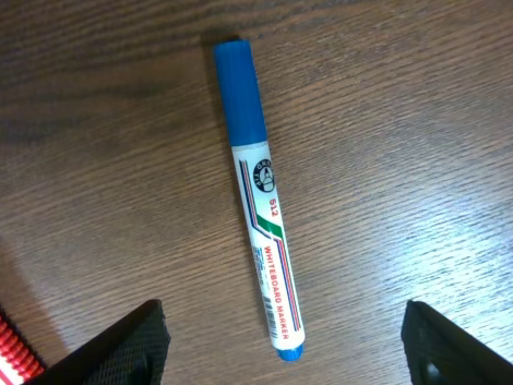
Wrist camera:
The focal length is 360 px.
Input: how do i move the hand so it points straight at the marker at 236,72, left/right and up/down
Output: left 19 mm; up 55 mm
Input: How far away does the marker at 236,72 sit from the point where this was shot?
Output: 133 mm
